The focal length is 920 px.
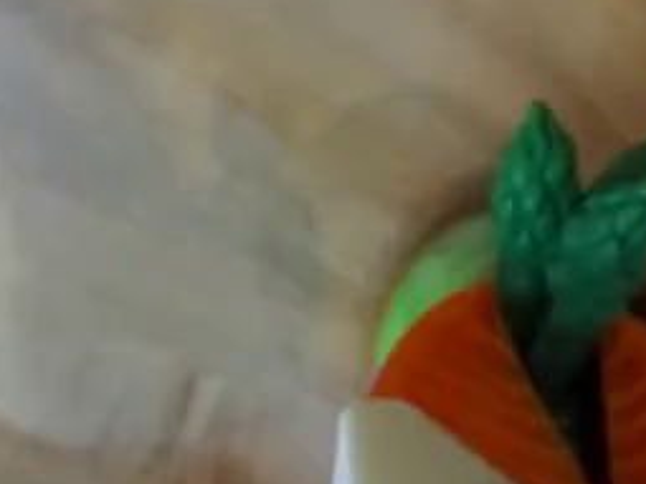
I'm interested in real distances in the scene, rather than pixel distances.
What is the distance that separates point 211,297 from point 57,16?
0.395ft

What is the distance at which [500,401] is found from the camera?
0.468ft

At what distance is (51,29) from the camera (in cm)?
34.6

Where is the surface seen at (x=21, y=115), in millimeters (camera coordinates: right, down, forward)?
(-110, -46, 341)

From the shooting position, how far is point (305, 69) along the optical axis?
390 millimetres

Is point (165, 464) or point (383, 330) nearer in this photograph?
point (165, 464)

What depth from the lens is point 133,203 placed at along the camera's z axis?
359 mm

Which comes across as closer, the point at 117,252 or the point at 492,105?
the point at 117,252

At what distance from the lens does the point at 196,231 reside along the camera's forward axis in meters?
0.370

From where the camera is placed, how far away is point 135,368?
35.9cm

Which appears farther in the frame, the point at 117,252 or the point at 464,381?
the point at 117,252

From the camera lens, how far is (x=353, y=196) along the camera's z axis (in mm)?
401

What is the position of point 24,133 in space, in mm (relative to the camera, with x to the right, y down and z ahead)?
(-110, -40, 342)

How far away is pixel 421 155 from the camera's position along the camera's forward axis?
41.5 centimetres

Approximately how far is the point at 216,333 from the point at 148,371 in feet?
0.105

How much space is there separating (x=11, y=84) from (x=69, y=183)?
0.040 meters

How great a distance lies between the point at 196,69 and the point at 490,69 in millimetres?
139

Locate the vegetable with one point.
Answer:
(576,247)
